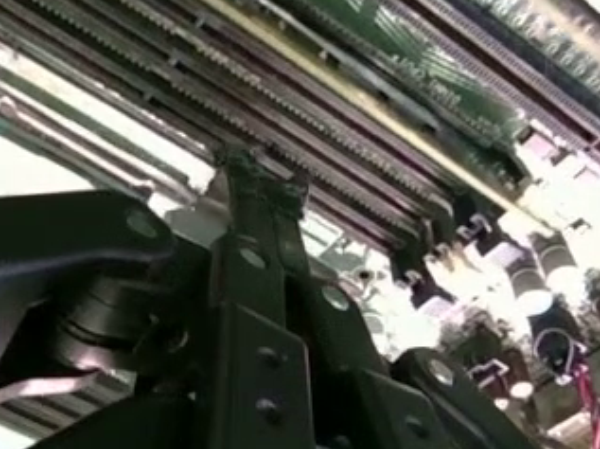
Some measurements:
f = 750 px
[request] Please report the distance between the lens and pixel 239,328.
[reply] 93 mm
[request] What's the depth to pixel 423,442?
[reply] 89 mm
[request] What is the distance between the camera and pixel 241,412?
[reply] 78 mm
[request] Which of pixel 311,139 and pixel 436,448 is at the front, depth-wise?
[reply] pixel 436,448
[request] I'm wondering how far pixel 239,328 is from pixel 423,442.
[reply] 25 mm
